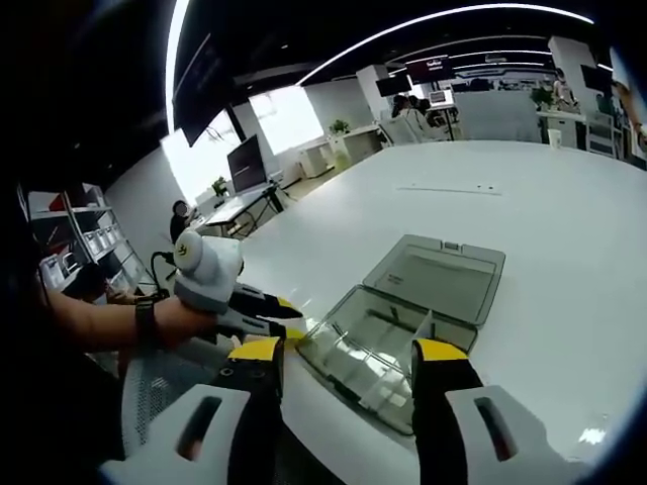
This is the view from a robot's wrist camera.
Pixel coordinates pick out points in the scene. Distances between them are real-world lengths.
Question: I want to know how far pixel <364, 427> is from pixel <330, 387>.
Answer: About 6.7 centimeters.

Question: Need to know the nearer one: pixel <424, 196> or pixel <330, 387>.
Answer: Looks like pixel <330, 387>.

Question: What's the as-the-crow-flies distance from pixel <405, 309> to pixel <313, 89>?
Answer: Best guess: 614.0 centimeters.

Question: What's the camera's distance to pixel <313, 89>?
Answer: About 455.0 centimeters.

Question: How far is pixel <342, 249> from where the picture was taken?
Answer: The camera is 44.9 centimeters from pixel <342, 249>.

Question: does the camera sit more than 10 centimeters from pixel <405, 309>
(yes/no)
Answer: Yes.

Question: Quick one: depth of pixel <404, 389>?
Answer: Its depth is about 17.7 centimeters.

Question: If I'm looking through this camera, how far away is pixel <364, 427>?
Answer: Somewhere near 15.5 centimeters.

